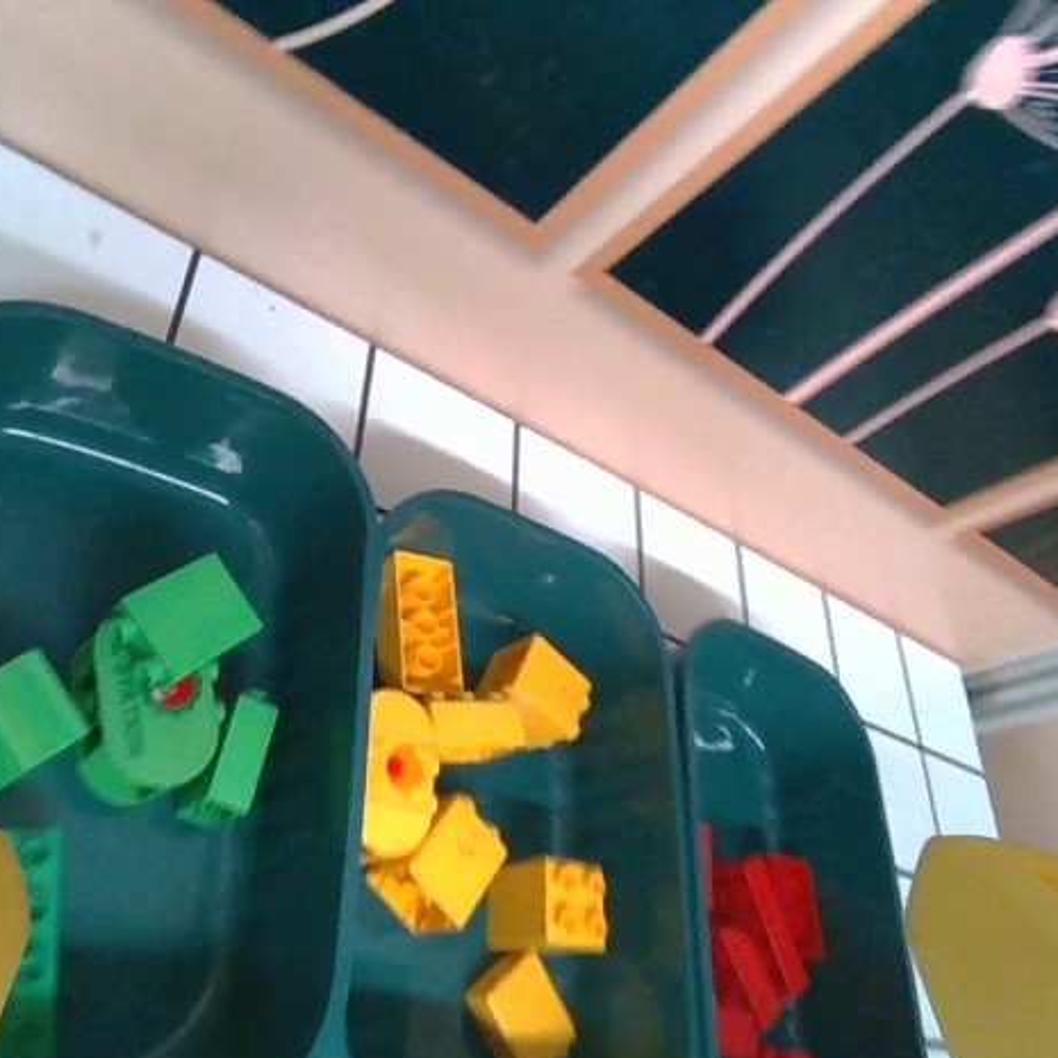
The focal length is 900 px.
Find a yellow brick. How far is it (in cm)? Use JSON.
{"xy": [544, 899], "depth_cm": 35.6}
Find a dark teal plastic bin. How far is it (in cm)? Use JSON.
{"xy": [597, 797], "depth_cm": 41.7}
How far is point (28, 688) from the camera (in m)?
0.274
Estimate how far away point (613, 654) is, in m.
0.435
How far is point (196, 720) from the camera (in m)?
0.300
